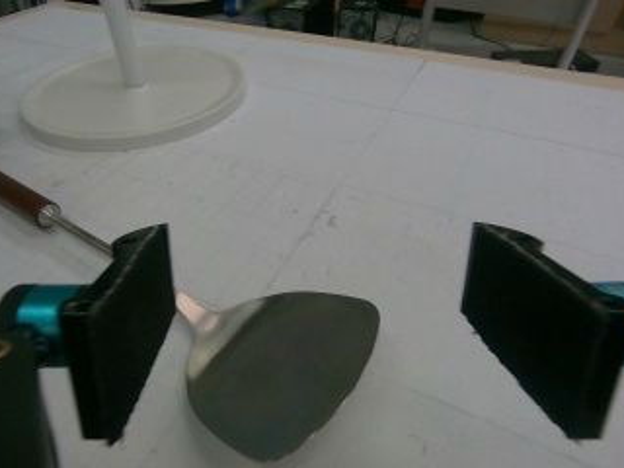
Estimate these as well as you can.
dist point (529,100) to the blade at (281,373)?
13.8 inches
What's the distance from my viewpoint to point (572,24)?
70.2 inches
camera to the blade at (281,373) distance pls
7.4 inches
